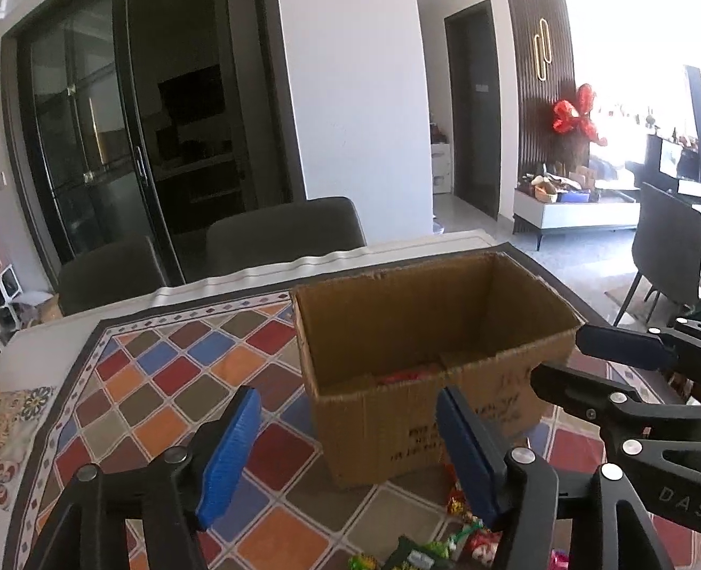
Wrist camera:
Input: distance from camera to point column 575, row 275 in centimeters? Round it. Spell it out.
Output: one hundred eighty-nine centimetres
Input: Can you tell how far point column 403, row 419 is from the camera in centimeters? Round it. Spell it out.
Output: twenty-two centimetres
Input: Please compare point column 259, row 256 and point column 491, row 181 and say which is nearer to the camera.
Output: point column 259, row 256
